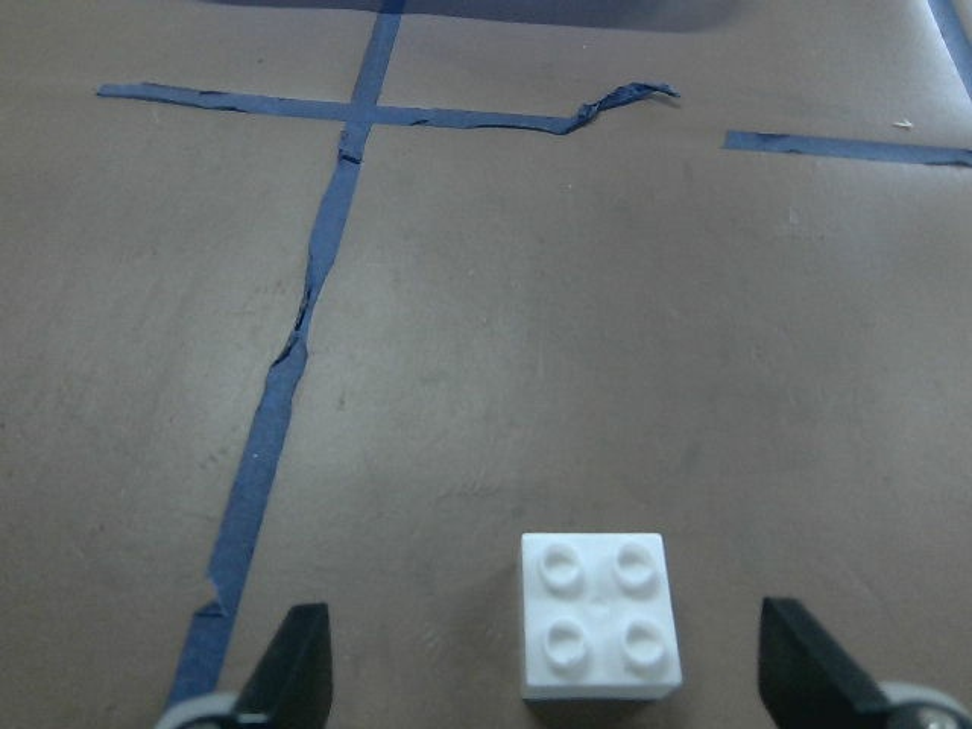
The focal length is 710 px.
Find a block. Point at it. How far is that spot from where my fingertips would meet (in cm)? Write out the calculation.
Where the fingertips would meet: pixel (541, 618), depth ≈ 16.0 cm
Block: pixel (599, 621), depth ≈ 14.9 cm
Forward = object depth − fingertip depth = 14.9 − 16.0 = -1.1 cm
Right of the fingertips ≈ 1.1 cm
Down from the fingertips ≈ -0.3 cm
Straight-line distance = √(forward² + right² + down²) = √((-1.1)² + 1.1² + (-0.3)²) = 1.6 cm
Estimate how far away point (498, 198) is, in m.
0.24
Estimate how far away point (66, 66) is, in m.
0.28
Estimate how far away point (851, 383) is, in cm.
20.6
